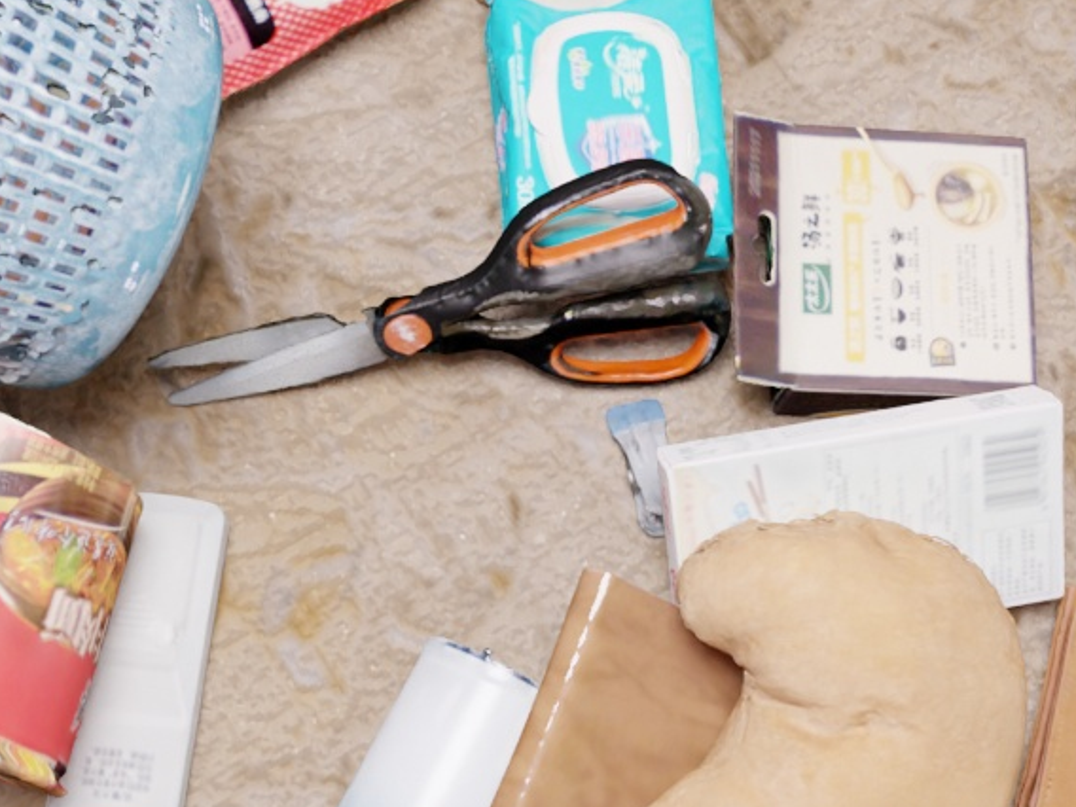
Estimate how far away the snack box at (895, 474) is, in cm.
67.3
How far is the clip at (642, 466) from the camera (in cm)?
69.6
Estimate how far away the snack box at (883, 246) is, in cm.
70.7
